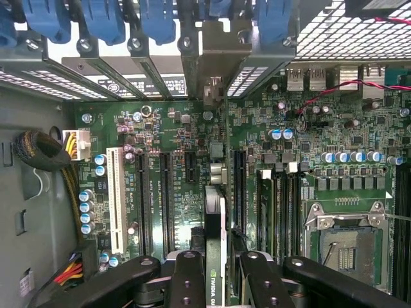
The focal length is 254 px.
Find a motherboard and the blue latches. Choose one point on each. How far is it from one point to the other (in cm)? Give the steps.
Motherboard: pixel (173, 123), depth ≈ 21.2 cm
Blue latches: pixel (157, 19), depth ≈ 8.9 cm
Offset in the image plane ≈ 2.2 cm
Depth offset = 21.2 − 8.9 = 12.3 cm
Total distance = √(offset in the image plane² + depth offset²) = √(2.2² + 12.3²) = 12.5 cm
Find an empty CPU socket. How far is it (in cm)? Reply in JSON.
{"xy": [347, 247], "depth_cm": 22.2}
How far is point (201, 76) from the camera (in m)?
0.14
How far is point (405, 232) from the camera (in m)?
0.22
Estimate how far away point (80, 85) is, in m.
0.15
